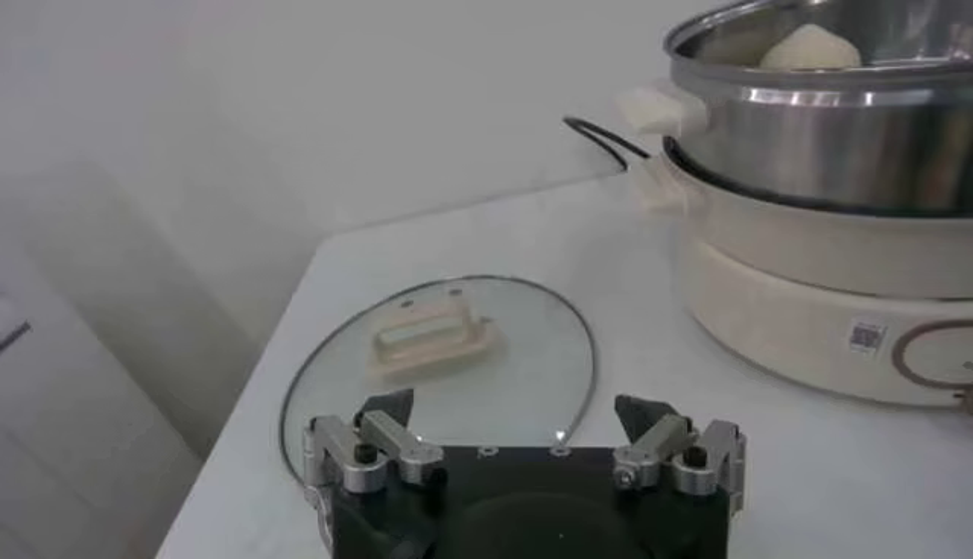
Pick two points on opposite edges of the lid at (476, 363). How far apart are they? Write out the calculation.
Real size: about 28.2 cm
Opposite edges: (293, 383), (595, 351)
Apparent size = sqrt((595 - 293)^2 + (383 - 351)^2) = 304 px
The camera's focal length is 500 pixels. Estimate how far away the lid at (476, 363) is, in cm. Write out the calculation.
Depth = focal length * real size / apparent size = 500 * 28.2 / 304 = 46.4 cm
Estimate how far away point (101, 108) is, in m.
0.63
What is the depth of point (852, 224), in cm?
26.7
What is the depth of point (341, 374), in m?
0.47
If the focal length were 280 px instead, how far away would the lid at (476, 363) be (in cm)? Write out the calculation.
Depth = focal length * real size / apparent size = 280 * 28.2 / 304 = 26.0 cm
